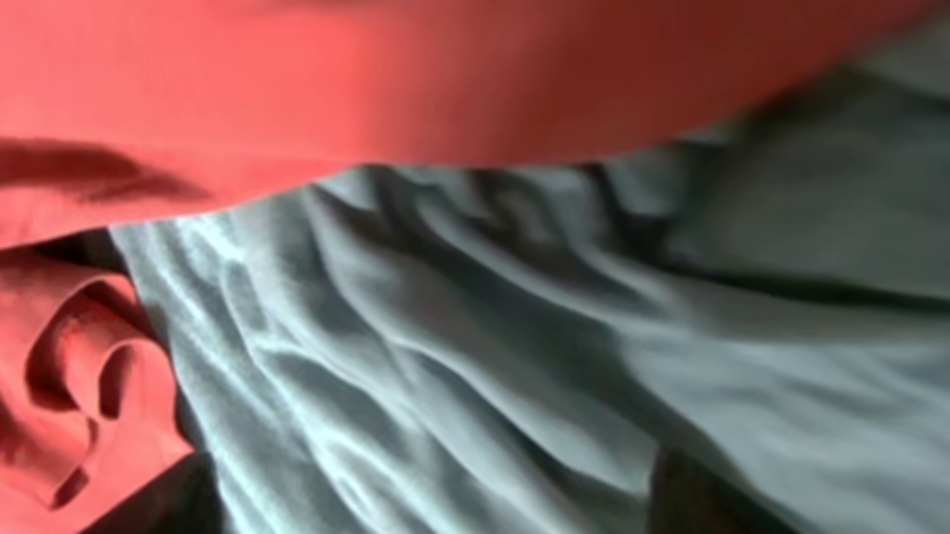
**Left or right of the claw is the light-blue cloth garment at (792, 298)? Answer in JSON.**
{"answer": "right"}

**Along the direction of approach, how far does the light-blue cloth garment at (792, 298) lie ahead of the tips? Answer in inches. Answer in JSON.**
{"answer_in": 1.3}

